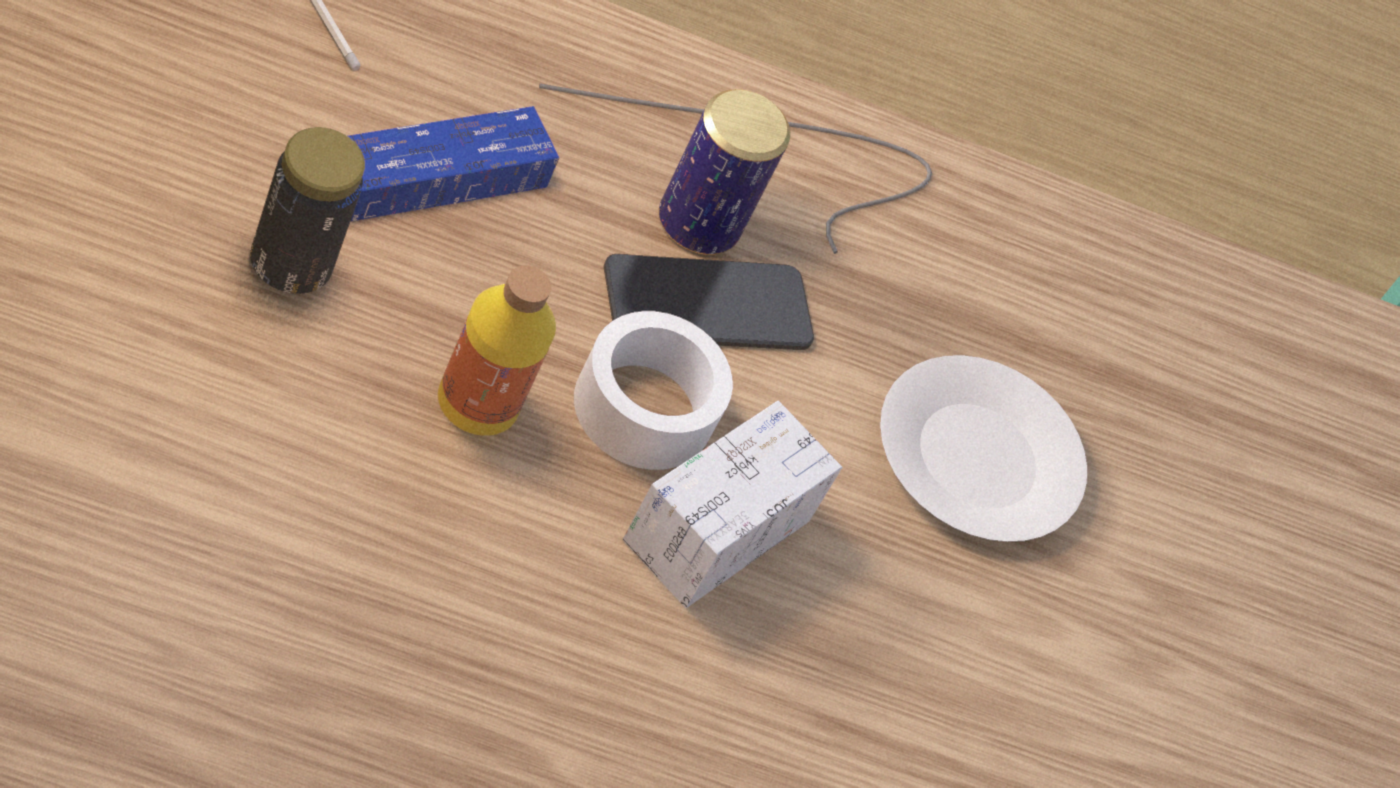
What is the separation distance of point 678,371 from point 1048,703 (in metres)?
0.354

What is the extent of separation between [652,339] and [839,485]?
0.563 feet

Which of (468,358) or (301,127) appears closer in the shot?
(468,358)

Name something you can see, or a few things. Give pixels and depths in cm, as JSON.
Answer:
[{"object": "plate", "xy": [983, 448], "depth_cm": 225.3}, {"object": "box", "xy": [731, 503], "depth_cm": 206.6}]

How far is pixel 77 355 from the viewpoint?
6.766ft

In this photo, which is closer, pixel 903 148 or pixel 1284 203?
pixel 903 148

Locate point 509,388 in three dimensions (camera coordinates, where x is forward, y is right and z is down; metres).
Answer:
(2.082, -0.130, -0.004)

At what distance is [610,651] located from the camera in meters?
2.057

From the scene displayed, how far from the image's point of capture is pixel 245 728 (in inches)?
76.41

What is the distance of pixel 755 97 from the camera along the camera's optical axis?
2.220 meters

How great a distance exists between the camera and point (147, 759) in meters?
1.908

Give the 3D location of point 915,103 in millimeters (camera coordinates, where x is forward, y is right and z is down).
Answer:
(3748, 265, -357)

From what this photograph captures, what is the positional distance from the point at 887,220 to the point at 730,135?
0.215 metres

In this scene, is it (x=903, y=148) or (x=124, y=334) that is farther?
(x=903, y=148)

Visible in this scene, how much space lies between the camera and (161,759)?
75.22 inches

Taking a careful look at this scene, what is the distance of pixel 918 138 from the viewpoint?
2419mm

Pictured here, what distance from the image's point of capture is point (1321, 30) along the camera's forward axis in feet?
13.308

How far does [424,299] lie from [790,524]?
30.9 centimetres
